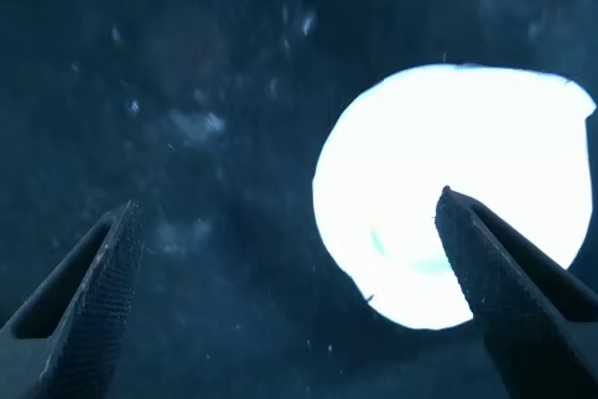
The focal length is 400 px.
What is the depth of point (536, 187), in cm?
15.2
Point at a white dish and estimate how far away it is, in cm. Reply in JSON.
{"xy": [488, 161], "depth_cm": 15.1}
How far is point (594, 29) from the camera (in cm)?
16.6
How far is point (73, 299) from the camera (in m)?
0.080
